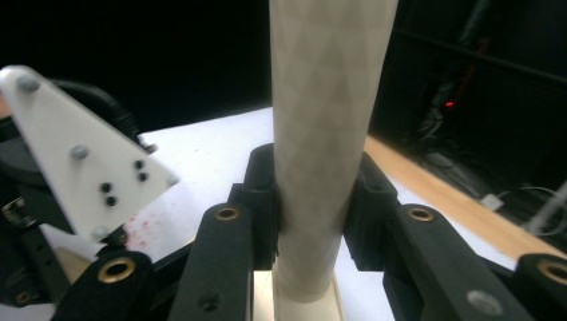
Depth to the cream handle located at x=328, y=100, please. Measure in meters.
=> 0.060 m from the camera.
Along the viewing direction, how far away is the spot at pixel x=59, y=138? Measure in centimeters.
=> About 10.6 cm from the camera.
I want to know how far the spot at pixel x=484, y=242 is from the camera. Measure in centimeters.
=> Looks like 32.5 cm.
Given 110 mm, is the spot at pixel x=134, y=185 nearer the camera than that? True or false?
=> False.
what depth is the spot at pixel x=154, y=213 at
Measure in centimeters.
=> 29.4 cm from the camera.
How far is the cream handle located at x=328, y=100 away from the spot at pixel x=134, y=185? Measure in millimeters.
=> It comes to 119 mm.
